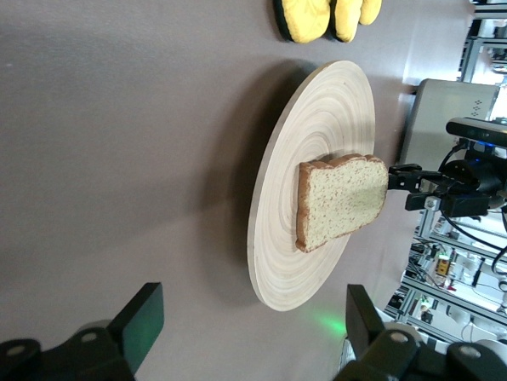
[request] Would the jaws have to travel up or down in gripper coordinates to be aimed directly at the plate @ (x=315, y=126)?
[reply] up
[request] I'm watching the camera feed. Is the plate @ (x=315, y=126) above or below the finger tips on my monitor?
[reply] above
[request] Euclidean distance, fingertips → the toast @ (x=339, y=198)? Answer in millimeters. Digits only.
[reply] 301
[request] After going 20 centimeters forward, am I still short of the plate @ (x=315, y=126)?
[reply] yes
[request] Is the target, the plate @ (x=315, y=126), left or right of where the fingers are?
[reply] right
